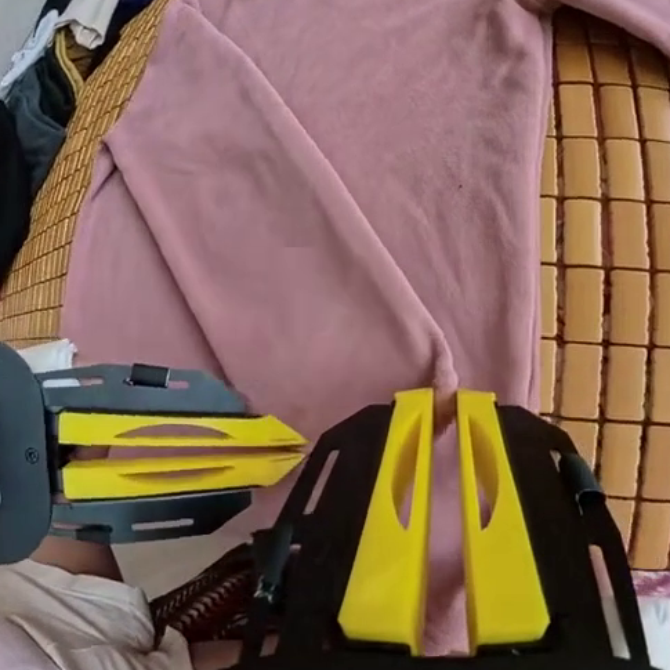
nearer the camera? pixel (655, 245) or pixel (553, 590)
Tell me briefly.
Checking pixel (655, 245) against pixel (553, 590), the one with less depth is pixel (553, 590).
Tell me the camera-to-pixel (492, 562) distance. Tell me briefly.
The camera sees pixel (492, 562) at a depth of 58 mm.
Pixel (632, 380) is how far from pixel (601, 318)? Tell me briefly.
Going straight from pixel (601, 318) to pixel (632, 380) covers 34 mm.
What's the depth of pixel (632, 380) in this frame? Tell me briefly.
The depth of pixel (632, 380) is 143 mm.
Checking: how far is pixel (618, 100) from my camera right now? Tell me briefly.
The distance between the lens and pixel (618, 100) is 158 mm.
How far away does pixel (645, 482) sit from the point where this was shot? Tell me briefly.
Pixel (645, 482) lies at roughly 133 mm from the camera.
